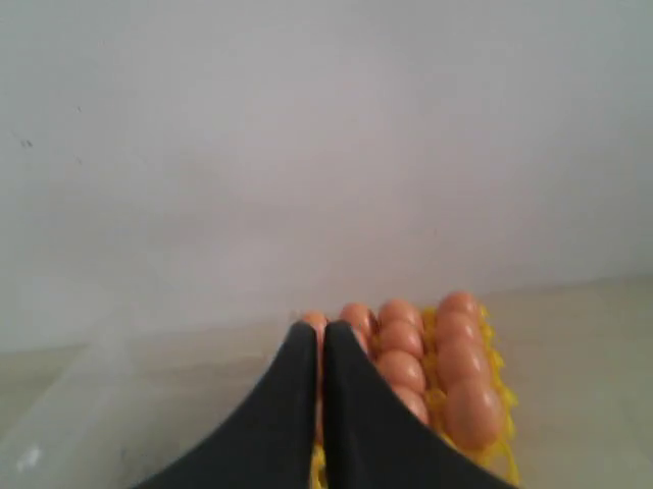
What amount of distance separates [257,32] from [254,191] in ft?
0.61

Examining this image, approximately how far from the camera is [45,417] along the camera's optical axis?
0.58 metres

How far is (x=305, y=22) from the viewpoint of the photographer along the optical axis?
541 millimetres

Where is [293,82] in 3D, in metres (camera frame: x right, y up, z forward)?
(-0.036, 0.160, 0.567)

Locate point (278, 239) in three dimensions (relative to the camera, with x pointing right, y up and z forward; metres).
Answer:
(-0.061, -0.021, 0.647)

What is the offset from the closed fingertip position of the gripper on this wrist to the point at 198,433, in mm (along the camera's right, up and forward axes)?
(-126, -178, 386)

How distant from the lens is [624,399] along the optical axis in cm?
42.2

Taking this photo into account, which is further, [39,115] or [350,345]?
[39,115]

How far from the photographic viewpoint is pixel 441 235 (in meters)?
0.61

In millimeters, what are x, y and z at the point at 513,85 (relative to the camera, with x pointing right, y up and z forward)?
(198, 145, 530)

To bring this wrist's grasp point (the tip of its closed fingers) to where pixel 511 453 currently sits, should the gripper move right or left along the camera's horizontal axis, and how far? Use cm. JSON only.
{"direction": "right", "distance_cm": 14.6}

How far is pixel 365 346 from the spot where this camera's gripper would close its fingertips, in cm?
38.4

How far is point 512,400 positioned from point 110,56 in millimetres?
557

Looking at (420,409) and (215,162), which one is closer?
(420,409)

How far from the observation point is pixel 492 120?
0.55 meters

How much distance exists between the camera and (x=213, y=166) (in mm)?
623

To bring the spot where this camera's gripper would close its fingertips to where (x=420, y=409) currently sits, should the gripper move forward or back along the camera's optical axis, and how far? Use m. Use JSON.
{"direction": "forward", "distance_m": 0.267}

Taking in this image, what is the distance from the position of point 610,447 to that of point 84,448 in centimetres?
49.0

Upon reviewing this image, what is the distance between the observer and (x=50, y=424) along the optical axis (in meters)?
0.57

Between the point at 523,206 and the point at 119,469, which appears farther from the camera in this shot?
the point at 523,206

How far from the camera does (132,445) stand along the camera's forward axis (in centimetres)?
51.2

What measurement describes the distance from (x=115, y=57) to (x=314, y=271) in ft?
1.15

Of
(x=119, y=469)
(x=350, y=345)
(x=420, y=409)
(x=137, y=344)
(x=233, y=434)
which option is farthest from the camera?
(x=137, y=344)

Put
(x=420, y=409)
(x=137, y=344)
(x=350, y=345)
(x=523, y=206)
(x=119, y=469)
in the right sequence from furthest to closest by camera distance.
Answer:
(x=137, y=344)
(x=523, y=206)
(x=119, y=469)
(x=420, y=409)
(x=350, y=345)

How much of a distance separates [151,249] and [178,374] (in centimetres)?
17.1

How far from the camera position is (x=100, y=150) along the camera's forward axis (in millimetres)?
640

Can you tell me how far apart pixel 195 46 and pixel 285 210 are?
0.21 metres
